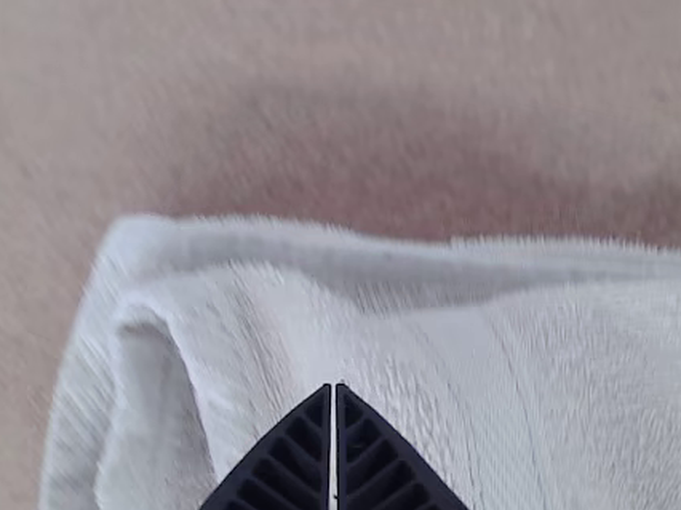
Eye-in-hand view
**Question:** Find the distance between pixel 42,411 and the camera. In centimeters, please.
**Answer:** Close to 25.2 centimeters.

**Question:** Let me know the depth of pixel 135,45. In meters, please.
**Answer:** Depth: 0.270 meters.

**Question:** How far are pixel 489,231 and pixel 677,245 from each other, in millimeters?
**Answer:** Approximately 55 millimeters.

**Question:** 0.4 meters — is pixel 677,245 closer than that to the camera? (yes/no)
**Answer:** Yes.

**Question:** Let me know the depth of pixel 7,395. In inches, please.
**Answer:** 10.0 inches or so.

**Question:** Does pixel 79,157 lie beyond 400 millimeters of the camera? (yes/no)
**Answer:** No.

